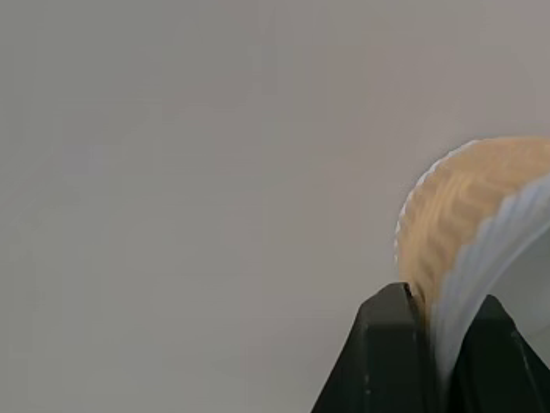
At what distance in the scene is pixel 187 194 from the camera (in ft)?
0.56

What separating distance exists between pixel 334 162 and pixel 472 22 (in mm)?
51

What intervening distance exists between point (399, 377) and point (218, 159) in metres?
0.11

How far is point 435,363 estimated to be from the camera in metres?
0.07

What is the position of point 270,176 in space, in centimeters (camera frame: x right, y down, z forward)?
(-0.1, -0.8, 16.7)

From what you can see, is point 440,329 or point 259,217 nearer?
point 440,329

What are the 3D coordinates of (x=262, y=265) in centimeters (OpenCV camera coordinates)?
(-0.3, 1.7, 17.6)

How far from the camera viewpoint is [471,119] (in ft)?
0.53

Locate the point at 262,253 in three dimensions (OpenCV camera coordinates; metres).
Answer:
(-0.003, 0.013, 0.175)

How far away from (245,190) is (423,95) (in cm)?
5.4

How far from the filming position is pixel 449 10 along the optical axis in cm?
15.4

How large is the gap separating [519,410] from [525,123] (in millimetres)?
120

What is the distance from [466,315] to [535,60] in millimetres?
112

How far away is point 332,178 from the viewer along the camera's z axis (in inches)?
6.55

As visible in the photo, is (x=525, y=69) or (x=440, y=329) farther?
(x=525, y=69)

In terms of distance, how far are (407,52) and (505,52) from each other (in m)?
0.03

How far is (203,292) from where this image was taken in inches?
7.09

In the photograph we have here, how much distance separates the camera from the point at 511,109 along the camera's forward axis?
162mm

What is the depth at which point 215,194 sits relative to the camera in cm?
17.0

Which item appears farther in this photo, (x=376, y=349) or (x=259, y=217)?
(x=259, y=217)

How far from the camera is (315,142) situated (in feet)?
0.54
